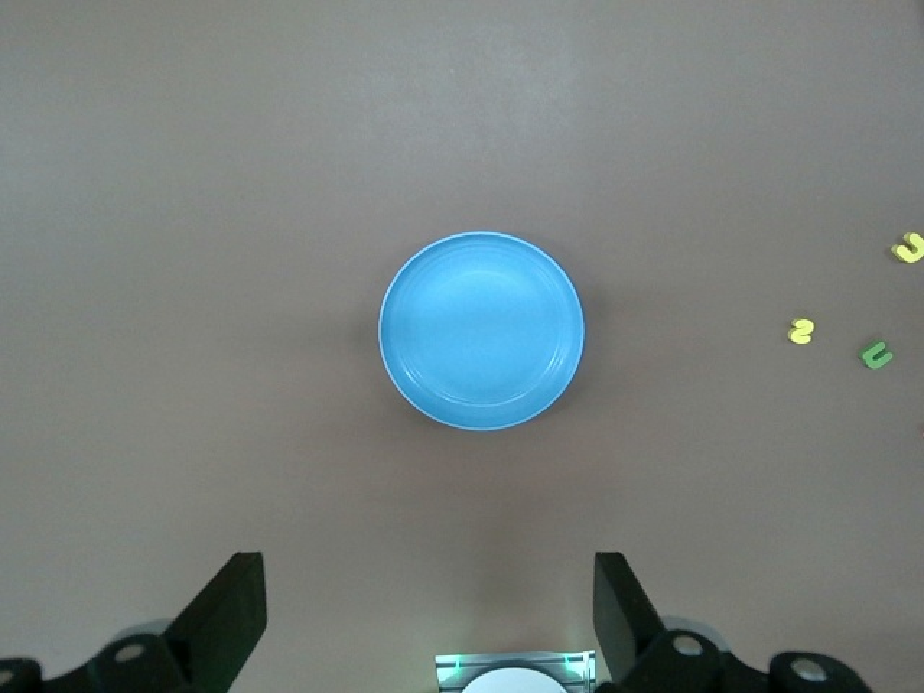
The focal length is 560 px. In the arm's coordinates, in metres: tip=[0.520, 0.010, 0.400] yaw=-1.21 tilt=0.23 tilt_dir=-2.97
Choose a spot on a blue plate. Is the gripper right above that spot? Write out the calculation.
Blue plate: at (482, 318)
Going straight down, the gripper lands at: (473, 289)
Offset right in the image ≈ 0.008 m
Offset up in the image ≈ -0.029 m
Image right, in the arm's axes = (cos(yaw), sin(yaw)) = (cos(-1.21), sin(-1.21)) = (0.353, -0.936)
Image up, in the arm's axes = (-sin(yaw), cos(yaw)) = (0.936, 0.353)
Move = offset right × image right + offset up × image up = 0.008 × (0.353, -0.936) + (-0.029) × (0.936, 0.353) = (-0.024, -0.018) m
Target = tip + move = (0.520, 0.010) + (-0.024, -0.018) = (0.496, -0.008) m
Distance to move = √((-0.024)² + (-0.018)²) = 0.030 m
Lined up (within 0.02 m)? 0.030 ≥ 0.02, so no
